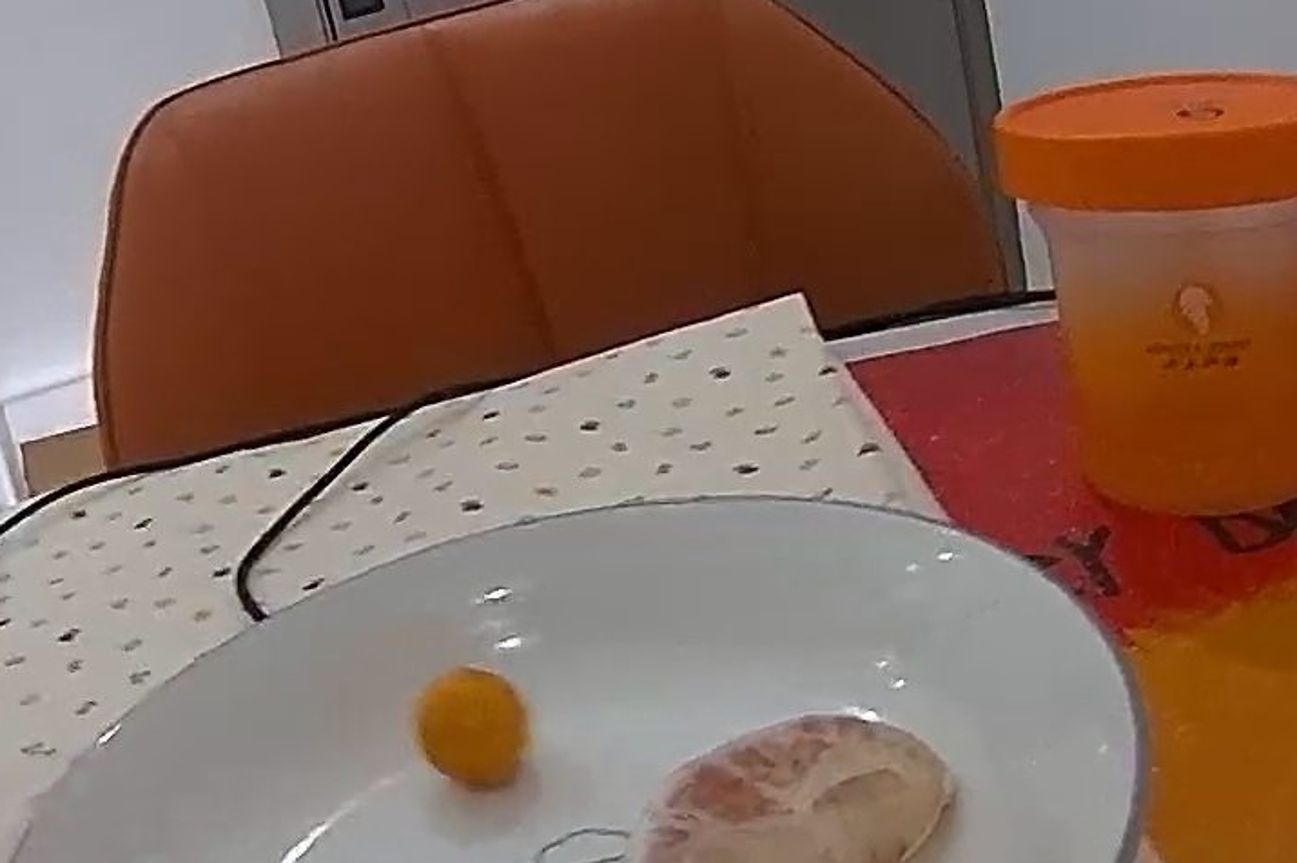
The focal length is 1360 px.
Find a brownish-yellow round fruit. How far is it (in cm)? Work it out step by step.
Pixel: (467, 726)
Endpoints: (472, 668), (472, 787)
Span in the image = 787 - 668 = 119 px
Actual span: about 2.5 cm
Distance = focal length * actual span / span in the image = 1360 * 2.5 / 119 = 28.6 cm
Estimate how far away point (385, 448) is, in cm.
53.1
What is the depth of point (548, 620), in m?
0.315
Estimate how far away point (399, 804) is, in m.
0.291
